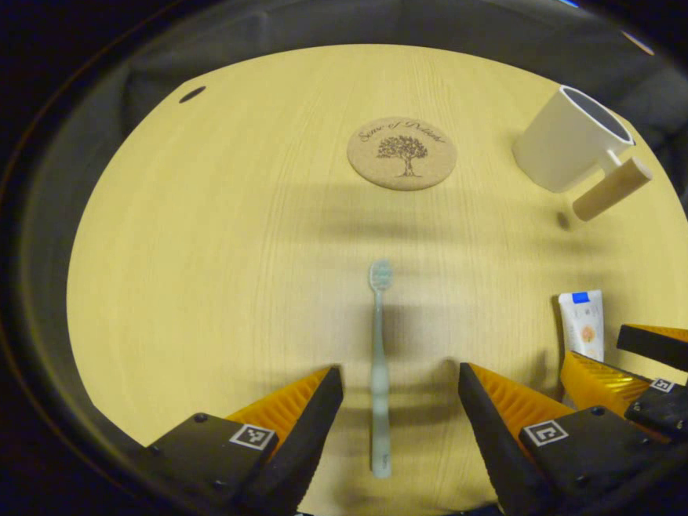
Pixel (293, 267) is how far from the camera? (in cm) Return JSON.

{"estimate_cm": 17}

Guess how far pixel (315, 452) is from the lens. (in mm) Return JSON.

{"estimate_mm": 75}

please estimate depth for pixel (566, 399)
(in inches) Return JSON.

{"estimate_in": 4}

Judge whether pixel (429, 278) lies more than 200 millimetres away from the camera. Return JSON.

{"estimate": false}

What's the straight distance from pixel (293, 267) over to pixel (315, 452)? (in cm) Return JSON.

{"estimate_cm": 13}

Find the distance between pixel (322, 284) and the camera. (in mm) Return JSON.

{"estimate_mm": 165}

